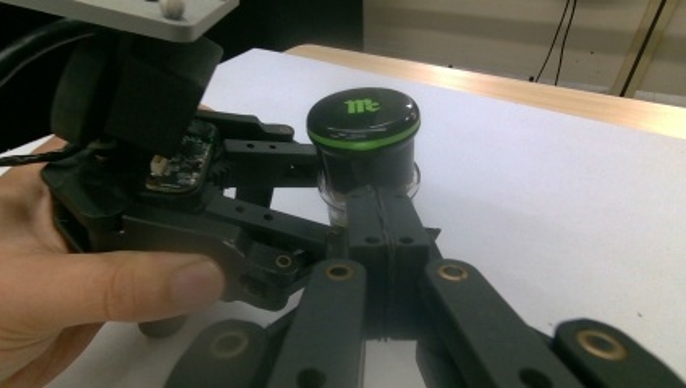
### What's the distance to point [503, 274] from the camera position? (in metres)
0.192 m.

### Estimate the extra distance from the camera to point [287, 33] compared with point [537, 320]. (in metres)
0.832 m.

### Hey, which is nearer the camera, point [614, 175] or point [156, 278]?
Point [156, 278].

### How much is the distance from point [503, 274] to point [614, 175]? (in metres)
0.127 m.

### depth from camera for point [156, 28]
(in metres)
0.078 m.

### What is the distance between the camera and point [437, 50]? (in metres)
1.459 m.

### How much is the distance from point [156, 278] to point [437, 50]? (in metres)
1.572 m.

